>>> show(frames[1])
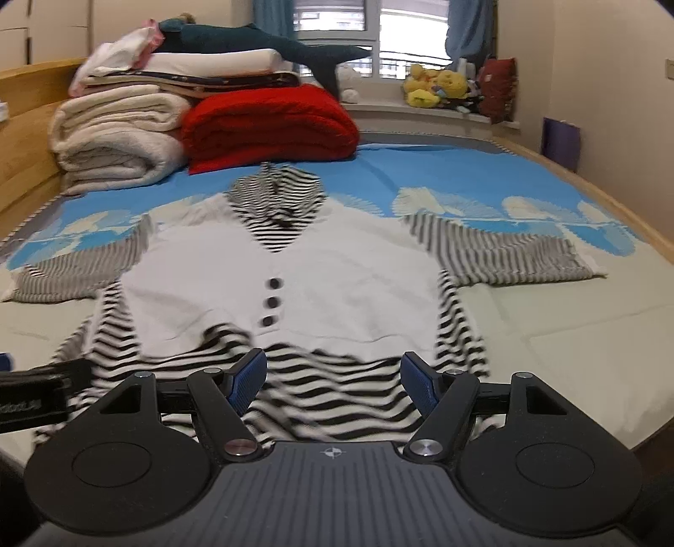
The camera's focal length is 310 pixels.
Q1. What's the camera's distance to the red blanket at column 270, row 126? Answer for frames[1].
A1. Approximately 862 millimetres.

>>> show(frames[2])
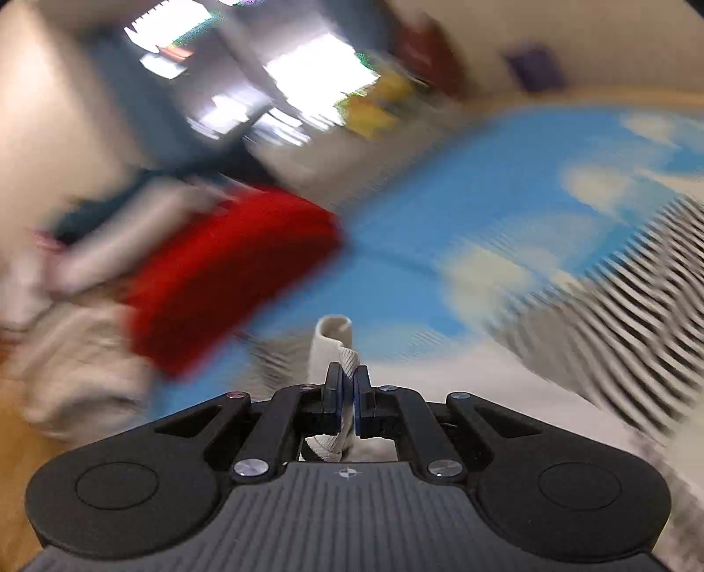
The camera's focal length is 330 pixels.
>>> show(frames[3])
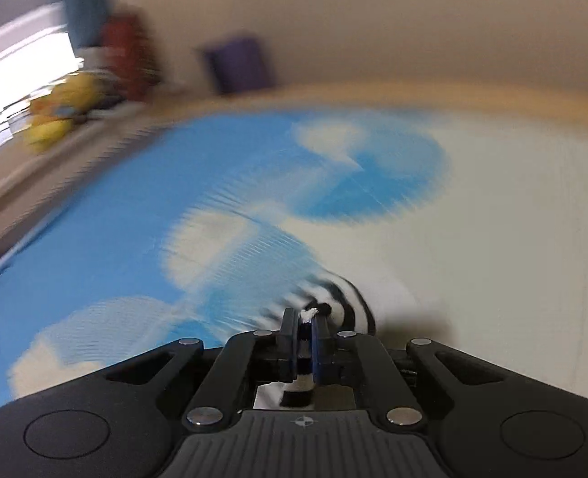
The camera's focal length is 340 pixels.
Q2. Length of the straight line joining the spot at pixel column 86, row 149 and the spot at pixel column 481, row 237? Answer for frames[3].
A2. Approximately 1189 millimetres.

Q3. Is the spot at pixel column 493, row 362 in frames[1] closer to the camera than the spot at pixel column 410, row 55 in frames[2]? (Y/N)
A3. Y.

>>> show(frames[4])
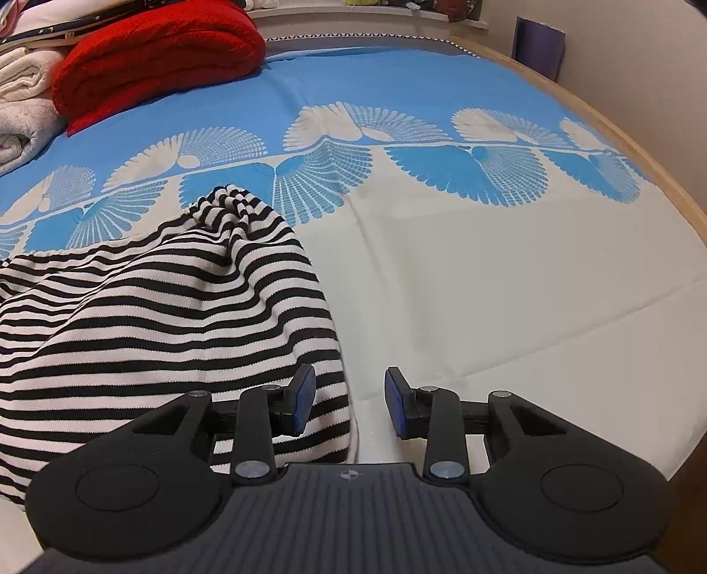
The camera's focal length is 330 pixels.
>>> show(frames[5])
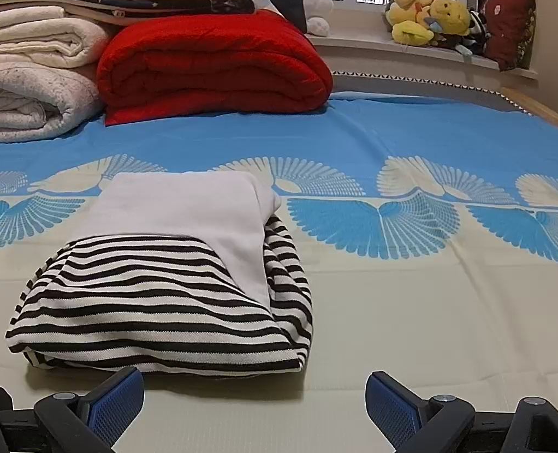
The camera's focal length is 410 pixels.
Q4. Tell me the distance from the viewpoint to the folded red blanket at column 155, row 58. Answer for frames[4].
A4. Approximately 516 millimetres.

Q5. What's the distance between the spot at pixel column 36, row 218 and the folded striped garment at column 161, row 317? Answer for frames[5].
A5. Approximately 394 millimetres.

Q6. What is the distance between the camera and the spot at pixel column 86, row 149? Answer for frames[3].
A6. Approximately 995 millimetres.

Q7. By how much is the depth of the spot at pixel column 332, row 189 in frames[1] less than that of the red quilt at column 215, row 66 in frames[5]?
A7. 134 millimetres.

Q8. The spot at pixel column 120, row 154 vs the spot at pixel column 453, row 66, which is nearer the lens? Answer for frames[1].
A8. The spot at pixel column 120, row 154.

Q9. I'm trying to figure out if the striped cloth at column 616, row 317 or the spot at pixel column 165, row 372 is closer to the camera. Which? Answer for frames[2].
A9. The striped cloth at column 616, row 317.

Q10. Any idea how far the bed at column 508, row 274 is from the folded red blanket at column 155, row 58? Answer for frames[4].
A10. Approximately 837 millimetres.

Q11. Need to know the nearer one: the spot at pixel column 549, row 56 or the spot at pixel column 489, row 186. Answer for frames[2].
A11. The spot at pixel column 489, row 186.

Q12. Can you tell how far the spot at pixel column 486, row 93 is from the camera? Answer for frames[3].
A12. Approximately 527 millimetres.

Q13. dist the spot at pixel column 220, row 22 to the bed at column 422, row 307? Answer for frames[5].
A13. Approximately 802 millimetres.

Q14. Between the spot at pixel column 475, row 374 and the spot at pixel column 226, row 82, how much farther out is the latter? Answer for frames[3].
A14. Approximately 1030 millimetres.

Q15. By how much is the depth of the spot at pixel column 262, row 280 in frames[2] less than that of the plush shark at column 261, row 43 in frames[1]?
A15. 144 millimetres.

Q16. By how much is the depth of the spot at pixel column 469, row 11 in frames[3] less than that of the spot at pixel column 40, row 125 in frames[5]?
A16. 272 millimetres.

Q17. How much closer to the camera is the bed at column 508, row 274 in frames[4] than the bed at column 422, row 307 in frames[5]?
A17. 106 millimetres.

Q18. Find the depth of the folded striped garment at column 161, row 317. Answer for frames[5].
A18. Approximately 302 millimetres.

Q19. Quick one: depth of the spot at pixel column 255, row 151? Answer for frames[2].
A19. Approximately 799 millimetres.

